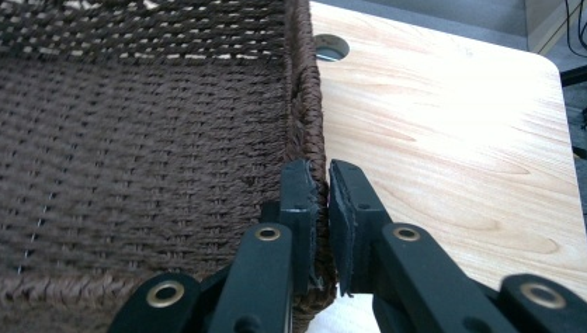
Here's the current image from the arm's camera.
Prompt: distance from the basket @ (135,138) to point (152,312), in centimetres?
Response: approx. 22.5 cm

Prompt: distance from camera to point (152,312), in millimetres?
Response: approx. 50 mm

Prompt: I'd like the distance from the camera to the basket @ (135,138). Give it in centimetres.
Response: approx. 24.5 cm

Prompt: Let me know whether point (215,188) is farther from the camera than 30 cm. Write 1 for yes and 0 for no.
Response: 0

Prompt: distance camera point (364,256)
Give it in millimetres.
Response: approx. 78 mm

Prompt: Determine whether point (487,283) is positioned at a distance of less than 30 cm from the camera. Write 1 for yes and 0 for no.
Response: 1

